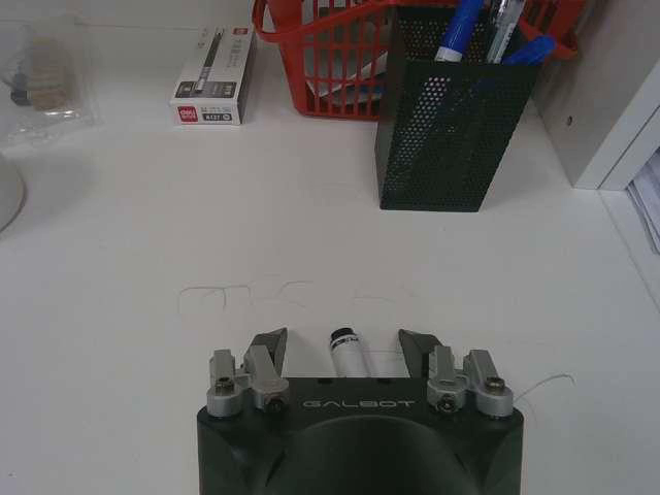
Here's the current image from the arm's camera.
Comparing the red basket at x=333, y=63 and the black-capped marker pen at x=348, y=352, the more distant object is the red basket.
Comparing the point at x=399, y=268 and the point at x=184, y=144, the more distant object is the point at x=184, y=144.
Comparing the point at x=520, y=88 and the point at x=179, y=105, the more distant object is the point at x=179, y=105.
Taking depth into account, the red basket at x=333, y=63 and the black-capped marker pen at x=348, y=352 are 9 in apart.
From the lens, the point at x=207, y=197 is about 12 in away.
Going straight from the point at x=288, y=143 to the point at x=548, y=156 covers 8 in.
